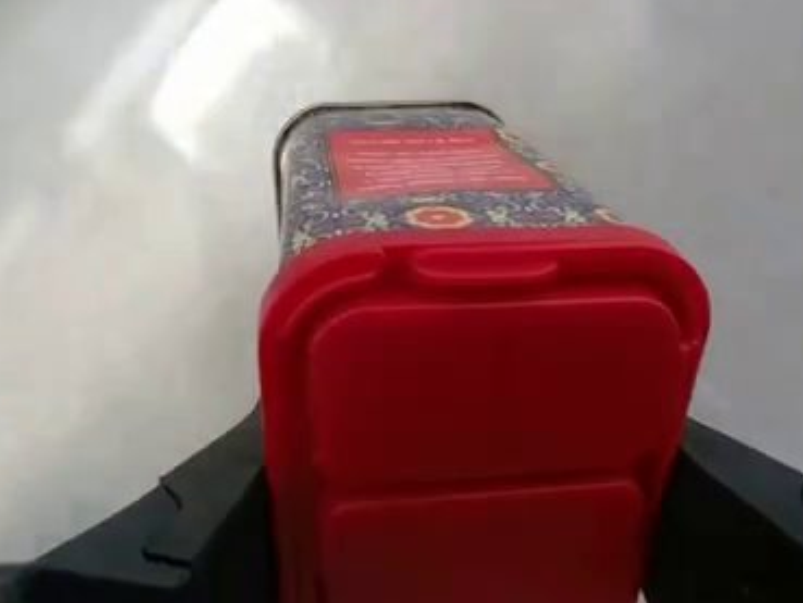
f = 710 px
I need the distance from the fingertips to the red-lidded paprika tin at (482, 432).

It measures 3.7 centimetres.

